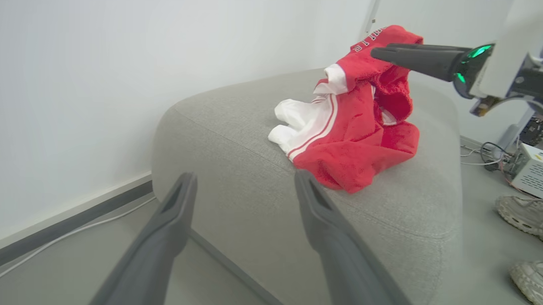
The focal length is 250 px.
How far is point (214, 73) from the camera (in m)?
0.75
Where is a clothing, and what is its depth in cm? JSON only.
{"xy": [355, 138], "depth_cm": 33.6}
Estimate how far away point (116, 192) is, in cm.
66.2
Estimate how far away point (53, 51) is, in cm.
41.2
